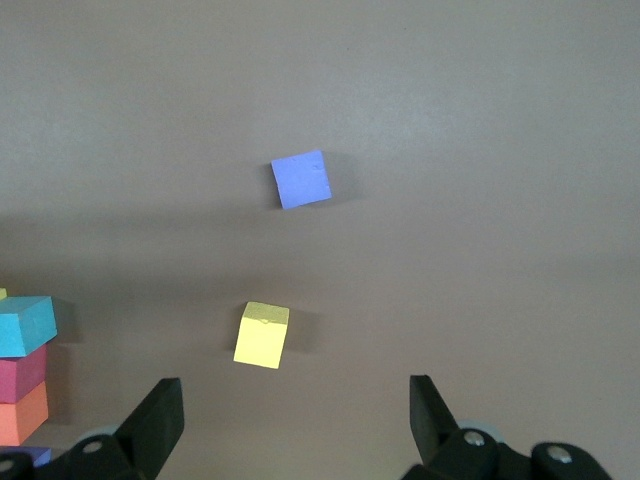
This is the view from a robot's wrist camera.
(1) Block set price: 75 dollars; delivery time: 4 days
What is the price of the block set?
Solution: 75 dollars
(2) How wide must the gripper open to fit around the loose yellow cube @ (261, 336)? Give it in metres.
Solution: Around 0.061m across.
(3) How far is the loose yellow cube @ (261, 336) from the loose purple cube @ (301, 179)? Give it in metres.
Solution: Straight line: 0.204m.
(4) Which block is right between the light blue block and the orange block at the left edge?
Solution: The pink block is between them.
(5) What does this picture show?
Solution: Several colored blocks sit on a plain grey surface, with two black gripper fingers reaching in from the bottom edge.
